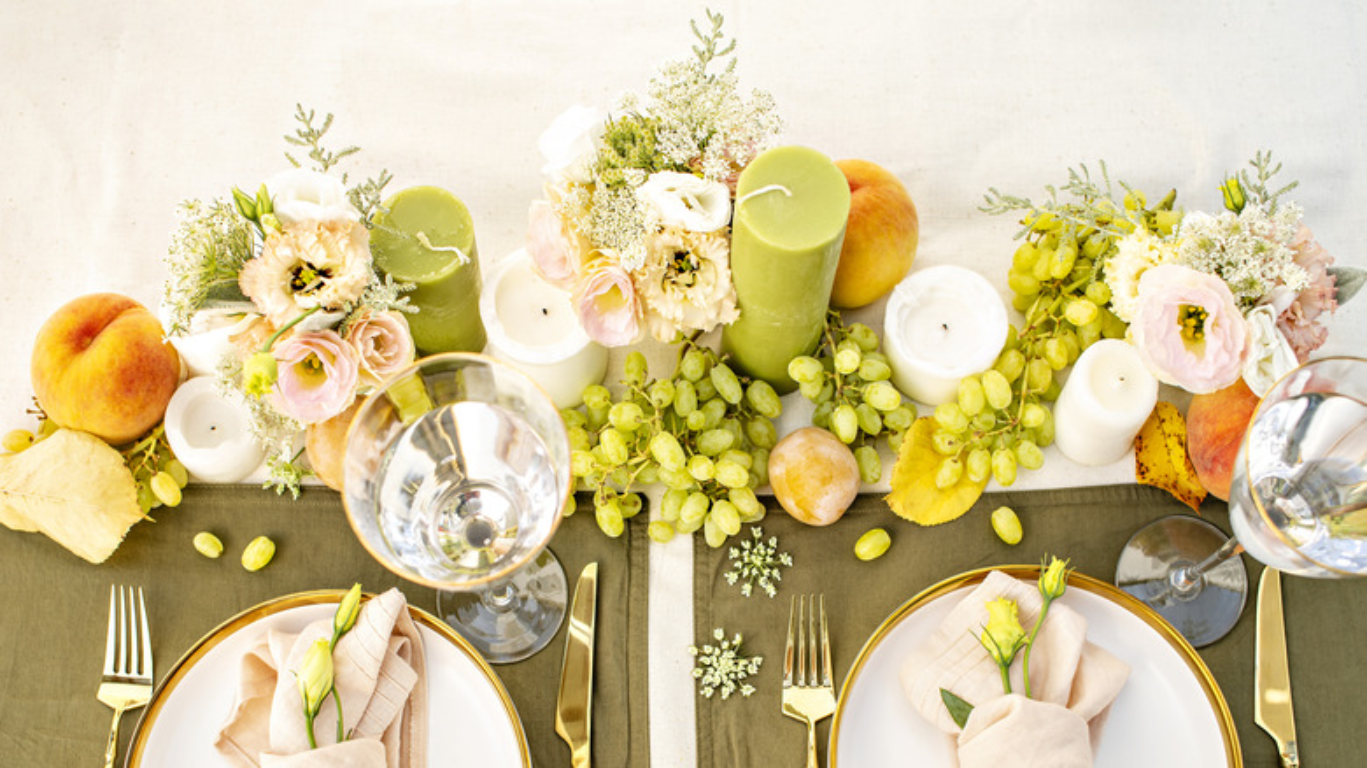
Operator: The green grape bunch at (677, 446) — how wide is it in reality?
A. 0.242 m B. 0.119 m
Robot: B.
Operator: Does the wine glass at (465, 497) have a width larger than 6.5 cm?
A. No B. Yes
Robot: B.
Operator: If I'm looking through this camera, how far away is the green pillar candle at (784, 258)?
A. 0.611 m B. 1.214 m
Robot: A.
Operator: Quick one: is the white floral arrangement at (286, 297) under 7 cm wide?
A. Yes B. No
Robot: B.
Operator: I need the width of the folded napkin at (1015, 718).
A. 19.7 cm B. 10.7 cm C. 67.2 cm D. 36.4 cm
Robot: B.
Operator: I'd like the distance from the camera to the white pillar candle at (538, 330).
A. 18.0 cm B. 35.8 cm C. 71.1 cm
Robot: C.
